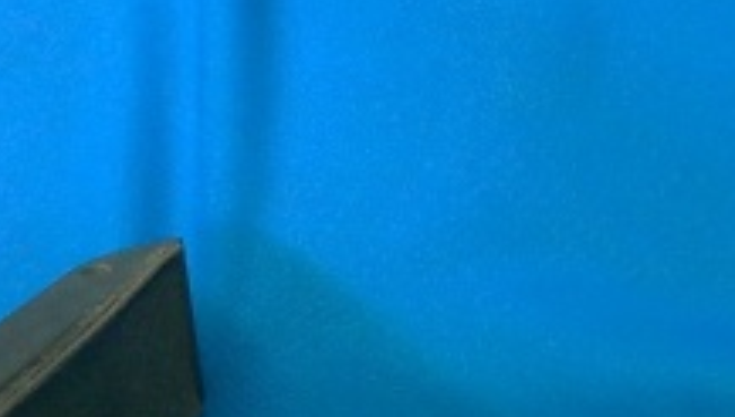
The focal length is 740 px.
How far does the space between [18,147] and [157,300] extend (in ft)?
0.138

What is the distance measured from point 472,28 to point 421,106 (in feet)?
0.047

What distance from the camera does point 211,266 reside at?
102 millimetres

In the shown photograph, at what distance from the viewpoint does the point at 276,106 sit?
4.23 inches

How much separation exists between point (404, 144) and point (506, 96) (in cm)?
1.6

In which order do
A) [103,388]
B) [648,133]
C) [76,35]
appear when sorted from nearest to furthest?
[103,388], [648,133], [76,35]

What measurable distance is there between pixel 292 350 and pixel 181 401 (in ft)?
0.048

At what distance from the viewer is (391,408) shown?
3.66 inches

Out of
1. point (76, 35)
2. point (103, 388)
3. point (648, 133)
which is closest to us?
point (103, 388)

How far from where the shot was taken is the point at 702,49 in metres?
0.099

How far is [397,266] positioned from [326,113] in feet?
0.080

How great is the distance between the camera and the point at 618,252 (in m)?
0.093

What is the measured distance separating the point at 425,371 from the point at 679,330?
3.3 centimetres

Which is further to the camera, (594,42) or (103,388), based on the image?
(594,42)

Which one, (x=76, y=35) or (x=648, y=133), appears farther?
(x=76, y=35)

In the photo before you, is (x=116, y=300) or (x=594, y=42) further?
(x=594, y=42)

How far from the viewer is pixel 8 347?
72 millimetres

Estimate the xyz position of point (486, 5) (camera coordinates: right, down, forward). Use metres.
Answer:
(0.018, -0.030, 0.107)

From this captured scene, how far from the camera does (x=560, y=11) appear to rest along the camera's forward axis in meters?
0.104

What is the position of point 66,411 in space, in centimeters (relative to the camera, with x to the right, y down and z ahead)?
(-2.6, 1.8, 7.0)

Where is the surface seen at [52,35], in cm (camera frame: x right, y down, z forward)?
(-4.6, -2.6, 11.8)

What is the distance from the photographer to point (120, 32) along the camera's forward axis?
116 mm

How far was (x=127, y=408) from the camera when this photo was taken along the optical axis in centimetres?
7.9
